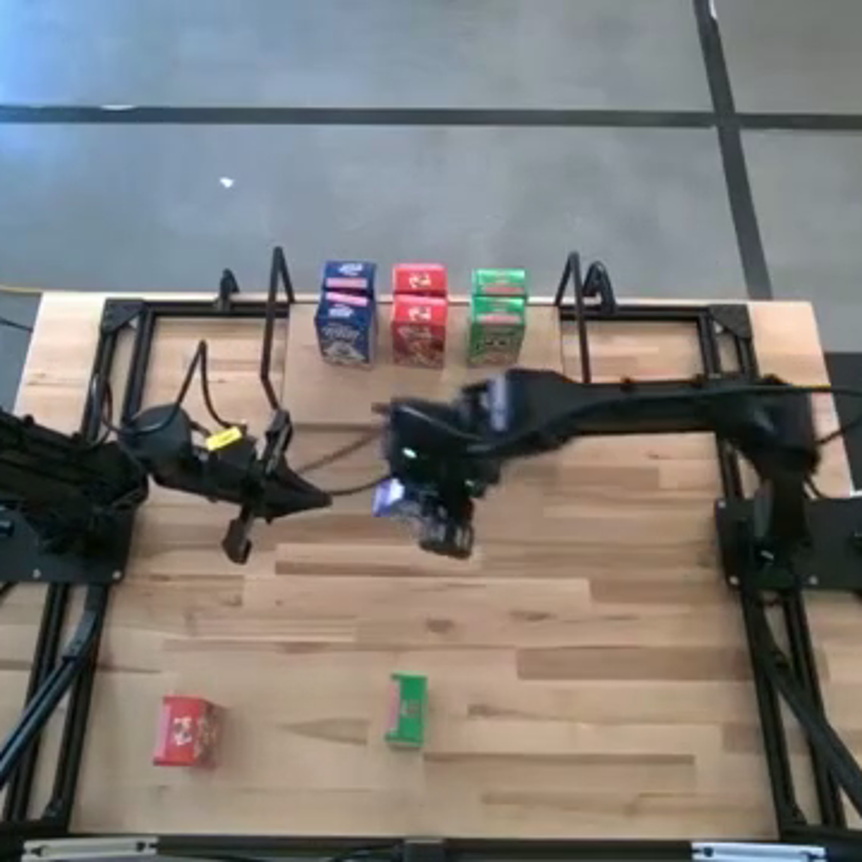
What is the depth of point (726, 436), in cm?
67.3
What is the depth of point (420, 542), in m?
0.799
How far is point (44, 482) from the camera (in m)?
0.881
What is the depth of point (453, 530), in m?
0.804
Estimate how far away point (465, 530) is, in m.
0.809
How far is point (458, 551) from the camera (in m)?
0.799
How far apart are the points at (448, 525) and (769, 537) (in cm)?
39.8
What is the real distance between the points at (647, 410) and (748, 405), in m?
0.084
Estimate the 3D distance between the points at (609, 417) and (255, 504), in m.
0.408
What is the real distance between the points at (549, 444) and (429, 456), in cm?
11.6
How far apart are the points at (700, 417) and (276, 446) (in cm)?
48.4
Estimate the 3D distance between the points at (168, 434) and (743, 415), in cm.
56.2
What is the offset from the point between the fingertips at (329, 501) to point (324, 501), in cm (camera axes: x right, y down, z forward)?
-0.5, -0.1, -0.6
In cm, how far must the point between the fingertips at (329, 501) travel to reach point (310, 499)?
2.3
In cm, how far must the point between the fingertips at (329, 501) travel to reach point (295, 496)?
3.9
